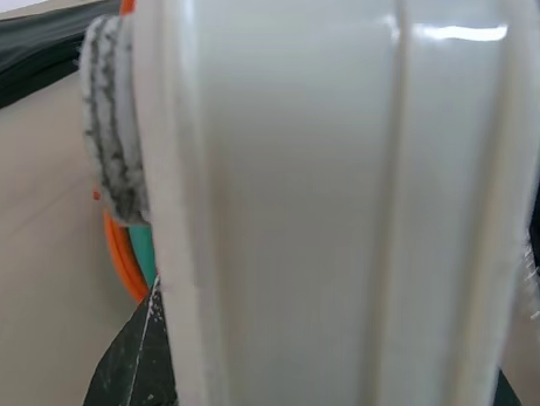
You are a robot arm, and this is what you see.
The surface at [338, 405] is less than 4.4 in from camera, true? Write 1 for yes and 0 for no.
1
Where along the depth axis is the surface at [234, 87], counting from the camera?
About 2.1 in
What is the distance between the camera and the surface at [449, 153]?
About 2.2 in
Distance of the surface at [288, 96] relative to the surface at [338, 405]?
About 1.6 in
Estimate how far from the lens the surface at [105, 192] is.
About 2.4 in
